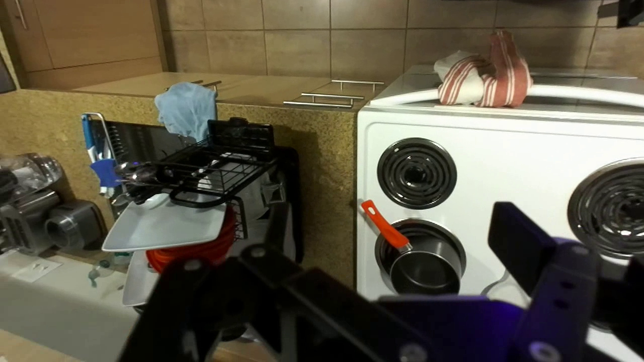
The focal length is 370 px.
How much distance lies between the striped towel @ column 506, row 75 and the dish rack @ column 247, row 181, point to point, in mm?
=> 611 millimeters.
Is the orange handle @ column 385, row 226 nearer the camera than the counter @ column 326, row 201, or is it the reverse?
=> The orange handle.
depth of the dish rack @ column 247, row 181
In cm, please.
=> 81 centimeters.
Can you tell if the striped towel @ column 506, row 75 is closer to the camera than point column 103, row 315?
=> Yes.
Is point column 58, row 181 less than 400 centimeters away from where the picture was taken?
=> Yes.
